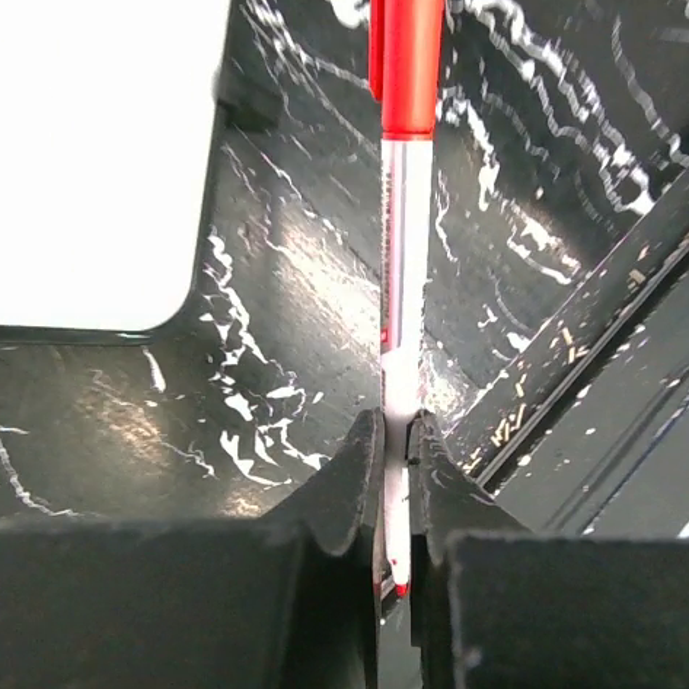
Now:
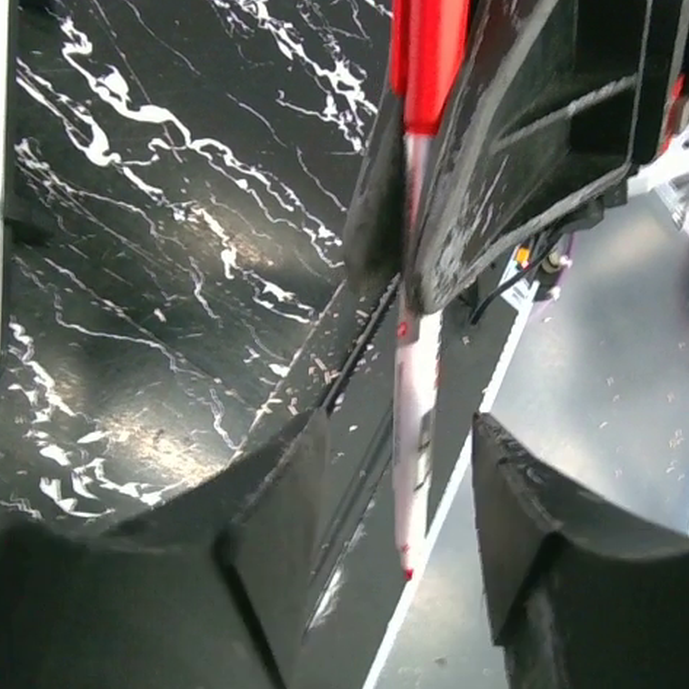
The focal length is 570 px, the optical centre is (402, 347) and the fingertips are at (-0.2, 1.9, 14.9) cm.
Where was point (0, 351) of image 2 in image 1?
[193, 282]
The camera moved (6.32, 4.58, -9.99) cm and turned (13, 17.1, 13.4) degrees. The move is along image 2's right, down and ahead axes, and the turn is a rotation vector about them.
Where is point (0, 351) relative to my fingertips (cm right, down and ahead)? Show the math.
Same point in image 1: (193, 282)
Lens distortion: small
Corrected for the turn = (193, 282) rotated by (-13, -17.1, -13.4) degrees = (-29, 495)
Disparity in y = 495 − 351 = 144 px
Pixels from centre = 495 − 347 = 148 px
Depth = (focal length × move down − pixels from centre × move ahead) ÷ disparity = (570 × 4.58 − 148 × (-9.99)) ÷ 144 = (2610.6 − (-1478.52)) ÷ 144 = 4089.12 ÷ 144 = 28.4 cm
Right of the camera ≈ -20.3 cm
Down from the camera ≈ 0.2 cm
From the fingertips = (right, down, depth) − fingertips = (-20.3, 0.2, 28.4) − (-0.2, 1.9, 14.9) = (-20.1, -1.7, 13.5) cm
Is that point where the fingertips would close? no
